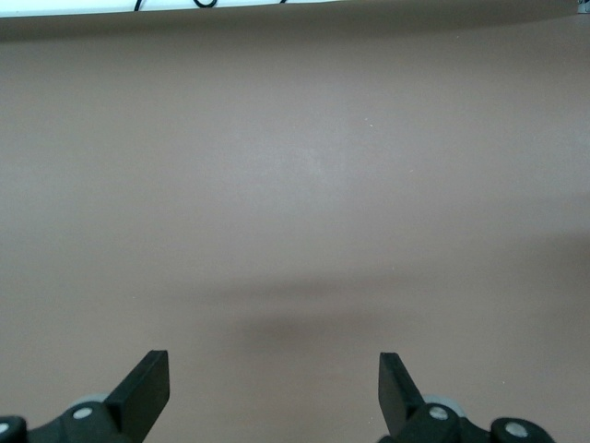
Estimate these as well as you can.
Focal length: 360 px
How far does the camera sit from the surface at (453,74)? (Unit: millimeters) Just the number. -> 551
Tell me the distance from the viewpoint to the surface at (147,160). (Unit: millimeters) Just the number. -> 560
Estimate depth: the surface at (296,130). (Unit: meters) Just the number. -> 0.556
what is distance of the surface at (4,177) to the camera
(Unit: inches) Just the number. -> 19.9
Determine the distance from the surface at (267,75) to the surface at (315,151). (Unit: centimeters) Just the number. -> 14.1
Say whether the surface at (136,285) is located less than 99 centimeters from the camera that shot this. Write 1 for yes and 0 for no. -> 1
